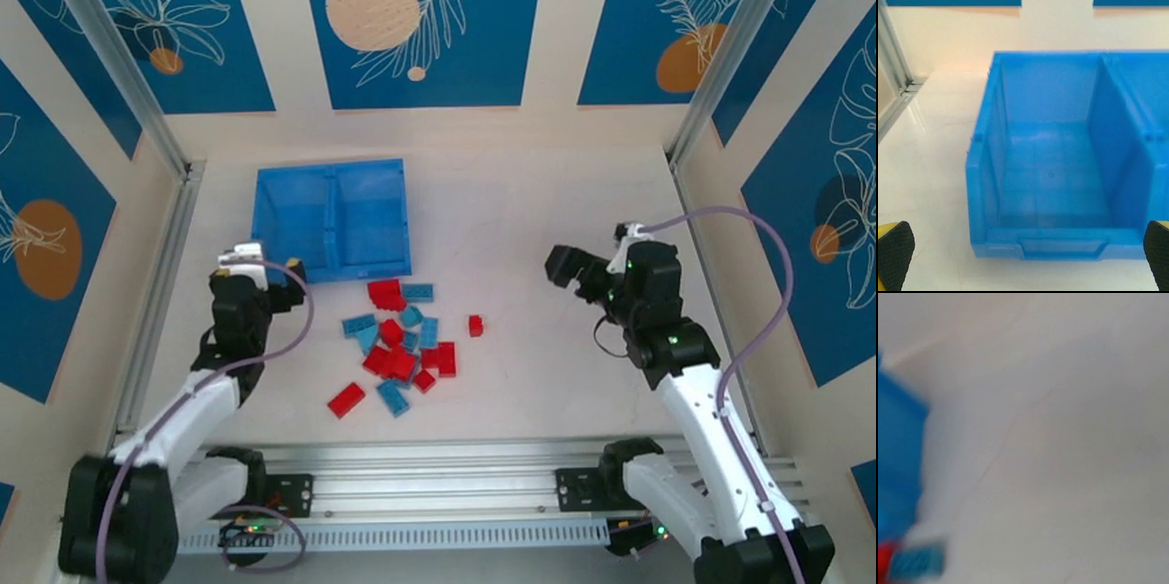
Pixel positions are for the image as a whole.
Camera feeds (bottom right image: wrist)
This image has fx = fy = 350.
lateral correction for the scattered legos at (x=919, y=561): Left.
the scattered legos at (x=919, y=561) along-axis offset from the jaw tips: 23.3 centimeters.
